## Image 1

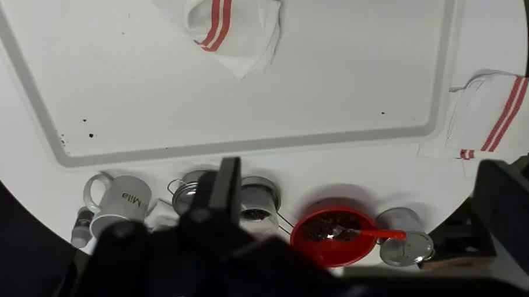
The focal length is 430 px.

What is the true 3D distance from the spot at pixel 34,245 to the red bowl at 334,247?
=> The direct distance between the spot at pixel 34,245 and the red bowl at 334,247 works out to 0.802 m.
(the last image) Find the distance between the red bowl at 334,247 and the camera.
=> The distance between the lens and the red bowl at 334,247 is 0.839 m.
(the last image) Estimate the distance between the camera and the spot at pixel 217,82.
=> The spot at pixel 217,82 is at a depth of 0.662 m.
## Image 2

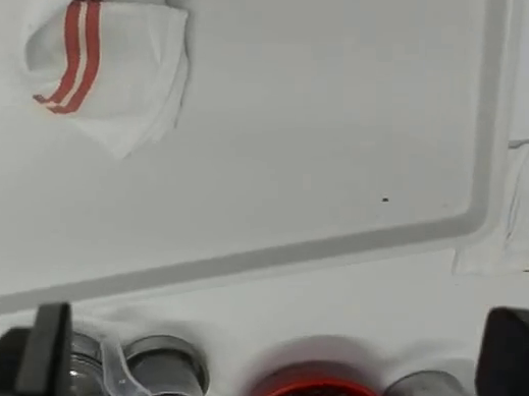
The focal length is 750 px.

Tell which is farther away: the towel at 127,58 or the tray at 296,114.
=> For the towel at 127,58 versus the tray at 296,114, the deeper object is the tray.
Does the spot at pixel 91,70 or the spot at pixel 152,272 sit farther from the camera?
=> Comparing how far the spot at pixel 91,70 and the spot at pixel 152,272 are from the camera, the farther is the spot at pixel 152,272.
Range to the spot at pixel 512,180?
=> The distance between the lens and the spot at pixel 512,180 is 0.704 m.
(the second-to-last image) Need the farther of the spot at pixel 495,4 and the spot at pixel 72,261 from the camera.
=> Between the spot at pixel 495,4 and the spot at pixel 72,261, the greater distance from the camera belongs to the spot at pixel 72,261.
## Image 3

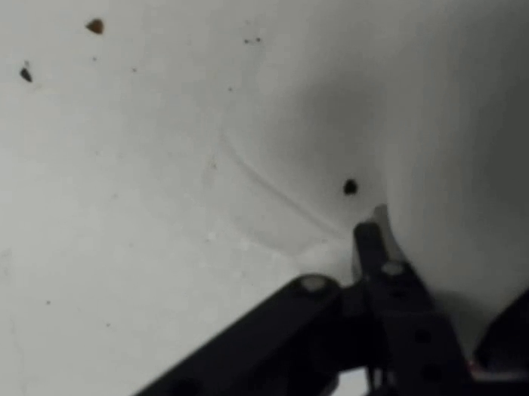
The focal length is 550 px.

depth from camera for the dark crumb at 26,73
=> The estimated depth of the dark crumb at 26,73 from the camera is 0.194 m.
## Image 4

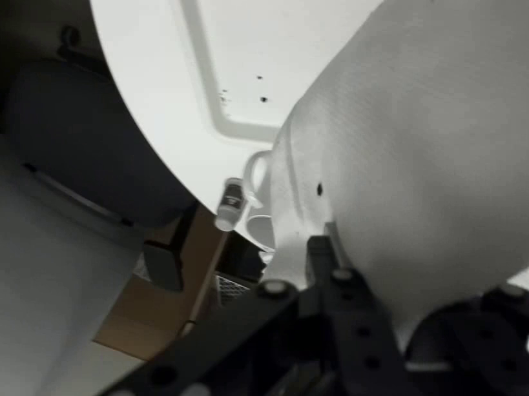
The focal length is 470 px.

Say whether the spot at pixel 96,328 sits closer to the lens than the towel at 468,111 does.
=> no
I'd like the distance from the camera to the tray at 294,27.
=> The depth of the tray at 294,27 is 0.450 m.
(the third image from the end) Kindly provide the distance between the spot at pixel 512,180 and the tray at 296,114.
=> The distance from the spot at pixel 512,180 to the tray at 296,114 is 0.206 m.
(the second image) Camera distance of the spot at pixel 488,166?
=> The distance from the camera to the spot at pixel 488,166 comes out to 0.686 m.
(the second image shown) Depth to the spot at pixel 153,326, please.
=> The spot at pixel 153,326 appears at a camera distance of 0.723 m.
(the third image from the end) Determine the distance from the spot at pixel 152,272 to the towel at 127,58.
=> The real-world distance between the spot at pixel 152,272 and the towel at 127,58 is approximately 0.221 m.
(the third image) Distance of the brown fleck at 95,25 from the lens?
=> The picture puts the brown fleck at 95,25 at a depth of 0.184 m.
